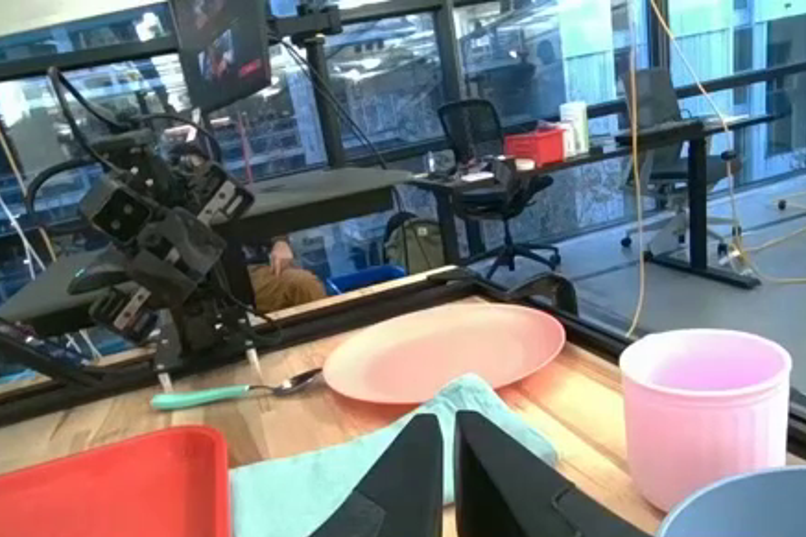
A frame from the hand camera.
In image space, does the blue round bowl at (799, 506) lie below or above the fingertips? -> Below.
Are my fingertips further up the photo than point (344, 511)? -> Yes.
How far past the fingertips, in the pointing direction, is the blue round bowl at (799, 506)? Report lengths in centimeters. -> 12.3
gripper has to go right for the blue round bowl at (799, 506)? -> Yes.
